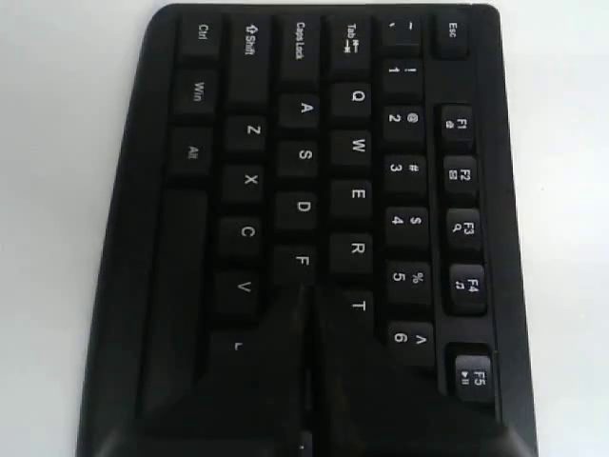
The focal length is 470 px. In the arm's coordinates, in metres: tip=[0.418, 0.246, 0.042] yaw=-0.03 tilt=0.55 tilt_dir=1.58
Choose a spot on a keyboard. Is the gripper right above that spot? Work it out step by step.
Keyboard: at (309, 145)
Where the gripper would land: (308, 332)
Gap right in the picture ≈ -0.001 m
Gap up in the picture ≈ 0.065 m
Picture right, in the arm's axes = (cos(yaw), sin(yaw)) = (cos(-0.03), sin(-0.03)) = (1.000, -0.030)
Picture up, in the arm's axes = (-sin(yaw), cos(yaw)) = (0.030, 1.000)
Move = gap right × picture right + gap up × picture up = -0.001 × (1.000, -0.030) + 0.065 × (0.030, 1.000) = (0.001, 0.065) m
Target = tip + move = (0.418, 0.246) + (0.001, 0.065) = (0.419, 0.311) m
Distance to move = √(0.001² + 0.065²) = 0.065 m
Lined up (within 0.02 m)? 0.065 ≥ 0.02, so no
